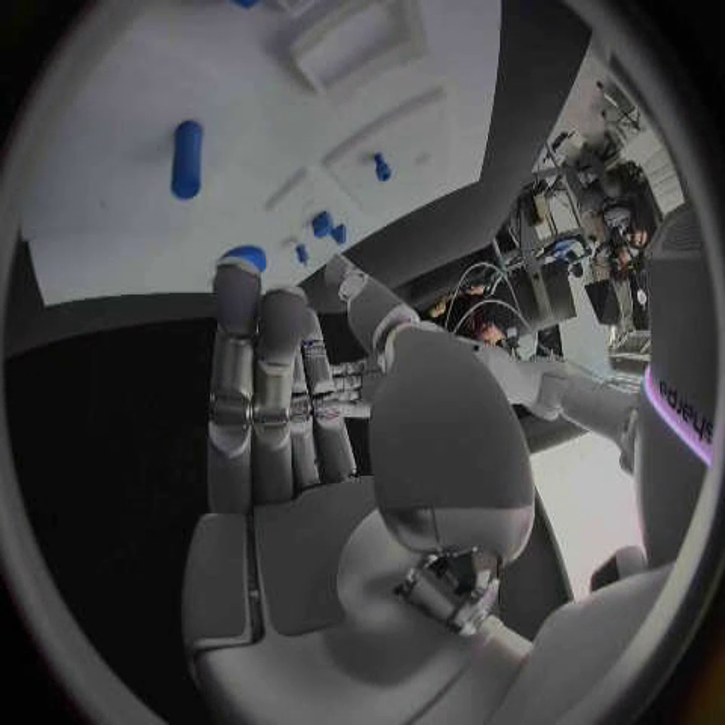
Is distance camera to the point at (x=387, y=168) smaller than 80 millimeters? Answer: Nope.
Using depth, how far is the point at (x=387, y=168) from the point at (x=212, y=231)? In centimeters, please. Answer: Around 17.6 centimeters.
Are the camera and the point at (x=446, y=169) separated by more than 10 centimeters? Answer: Yep.
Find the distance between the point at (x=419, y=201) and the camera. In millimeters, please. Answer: Estimated at 245 millimeters.
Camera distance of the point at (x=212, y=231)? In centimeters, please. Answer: Roughly 15.6 centimeters.
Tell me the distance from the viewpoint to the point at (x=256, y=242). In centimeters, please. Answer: 20.7 centimeters or so.
